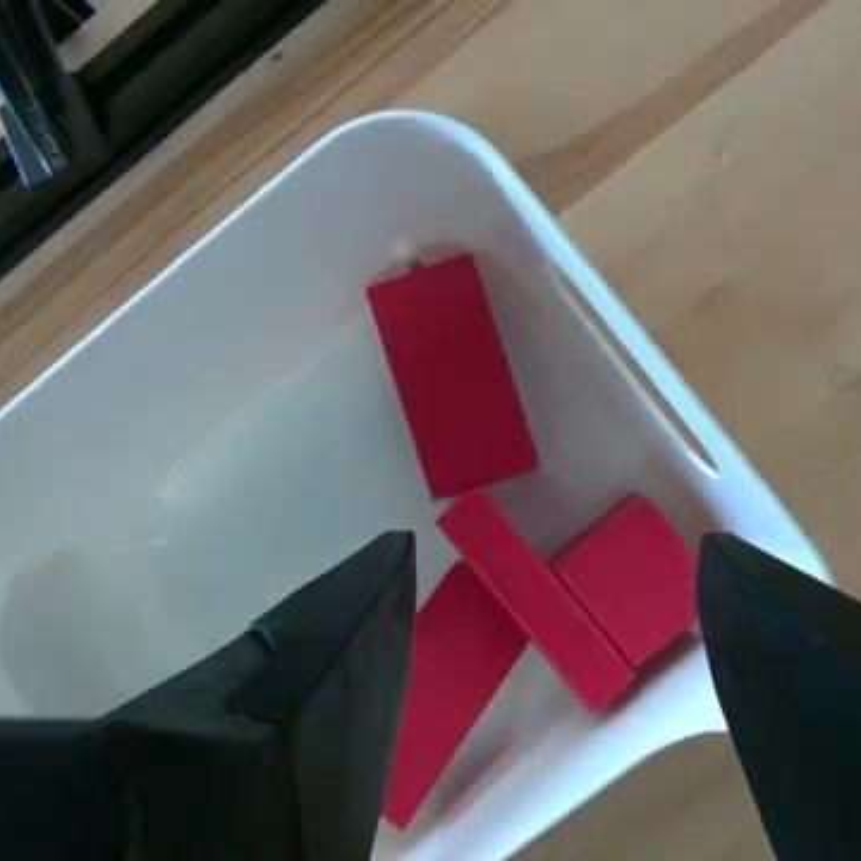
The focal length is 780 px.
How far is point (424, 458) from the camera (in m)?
0.21
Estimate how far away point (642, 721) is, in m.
0.18
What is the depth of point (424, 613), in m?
0.21
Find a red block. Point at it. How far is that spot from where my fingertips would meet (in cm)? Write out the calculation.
Where the fingertips would meet: at (569, 573), depth ≈ 11.0 cm
Red block: at (431, 309), depth ≈ 20.9 cm
Forward = object depth - fingertip depth = 20.9 - 11.0 = 9.9 cm
Right of the fingertips ≈ -2.8 cm
Down from the fingertips ≈ -5.4 cm
Total distance = sqrt(forward^2 + right^2 + down^2) = sqrt(9.9^2 + (-2.8)^2 + (-5.4)^2) = 11.6 cm
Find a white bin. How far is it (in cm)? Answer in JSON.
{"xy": [192, 467], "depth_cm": 23.0}
